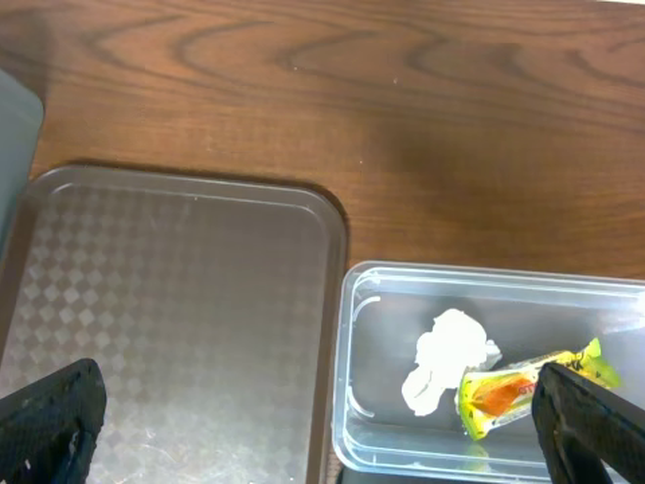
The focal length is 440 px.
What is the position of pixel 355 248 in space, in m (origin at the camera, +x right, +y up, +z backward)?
(0.030, -0.006, -0.404)

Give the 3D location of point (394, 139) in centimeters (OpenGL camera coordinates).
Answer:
(7.0, 10.1, -42.9)

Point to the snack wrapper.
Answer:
(526, 389)

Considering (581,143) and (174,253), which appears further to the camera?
(581,143)

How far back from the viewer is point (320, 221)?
407 mm

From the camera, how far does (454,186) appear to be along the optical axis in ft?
1.379

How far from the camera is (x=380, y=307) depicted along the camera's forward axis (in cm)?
38.8

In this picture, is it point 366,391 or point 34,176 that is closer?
point 366,391

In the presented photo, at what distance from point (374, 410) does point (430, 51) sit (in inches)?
13.99

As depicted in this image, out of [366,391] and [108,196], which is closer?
[366,391]

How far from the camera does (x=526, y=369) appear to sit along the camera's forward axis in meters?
0.354

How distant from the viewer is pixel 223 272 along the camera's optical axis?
39.5cm

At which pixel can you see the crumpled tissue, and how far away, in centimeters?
(445, 356), 35.4 centimeters

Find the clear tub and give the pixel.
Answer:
(352, 350)

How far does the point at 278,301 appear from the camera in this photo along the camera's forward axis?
0.391 metres

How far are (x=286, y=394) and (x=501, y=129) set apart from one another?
1.068ft

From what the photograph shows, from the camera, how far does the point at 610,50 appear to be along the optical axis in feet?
1.501

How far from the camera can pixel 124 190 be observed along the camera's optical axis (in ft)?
1.342

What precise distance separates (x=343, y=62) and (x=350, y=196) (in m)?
0.144

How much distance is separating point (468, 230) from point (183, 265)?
0.266 m
